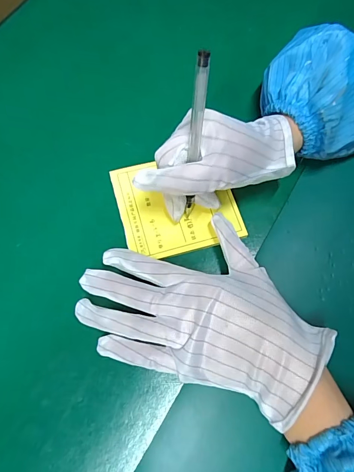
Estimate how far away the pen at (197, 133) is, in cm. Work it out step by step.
Edge pixels: (204, 50), (187, 215)
True size parallel to the image plane ≈ 12.8 cm
Size in the image = √((204 − 187)² + (215 − 50)²) = 166 px
Focal length ≈ 340 px
Depth = focal length × true size ÷ size in the image = 340 × 12.8 ÷ 166 = 26.2 cm
